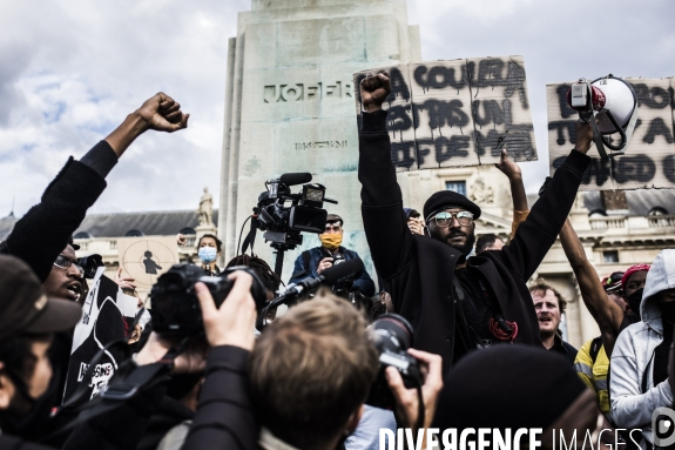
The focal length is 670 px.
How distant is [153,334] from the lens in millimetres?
1681

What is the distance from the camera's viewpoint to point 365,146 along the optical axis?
281cm

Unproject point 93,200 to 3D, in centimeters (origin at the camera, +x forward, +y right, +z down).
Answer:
(208, -76, -8)

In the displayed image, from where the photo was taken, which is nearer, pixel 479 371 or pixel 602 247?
pixel 479 371

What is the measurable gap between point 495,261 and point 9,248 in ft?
6.66

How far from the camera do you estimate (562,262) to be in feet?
124

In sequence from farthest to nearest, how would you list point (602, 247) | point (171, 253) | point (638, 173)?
point (602, 247), point (171, 253), point (638, 173)

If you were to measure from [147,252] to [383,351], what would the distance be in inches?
186

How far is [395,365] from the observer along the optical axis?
1532 mm

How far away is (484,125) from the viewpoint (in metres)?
4.60

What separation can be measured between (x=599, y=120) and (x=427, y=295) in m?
2.10

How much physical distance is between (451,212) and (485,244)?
194cm

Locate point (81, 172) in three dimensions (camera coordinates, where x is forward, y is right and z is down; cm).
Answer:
(205, -79, -16)

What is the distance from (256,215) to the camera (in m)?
3.88

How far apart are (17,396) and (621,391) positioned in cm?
264

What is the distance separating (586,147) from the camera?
142 inches

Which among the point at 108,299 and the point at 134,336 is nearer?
the point at 108,299

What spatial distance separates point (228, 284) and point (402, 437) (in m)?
0.61

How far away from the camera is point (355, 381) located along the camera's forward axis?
53.8 inches

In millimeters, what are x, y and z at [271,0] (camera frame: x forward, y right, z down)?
(6603, -651, -2218)

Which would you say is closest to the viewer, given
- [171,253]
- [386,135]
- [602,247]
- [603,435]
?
[603,435]

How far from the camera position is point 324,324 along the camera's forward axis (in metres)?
1.39

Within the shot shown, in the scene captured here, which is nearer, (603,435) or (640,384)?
(603,435)
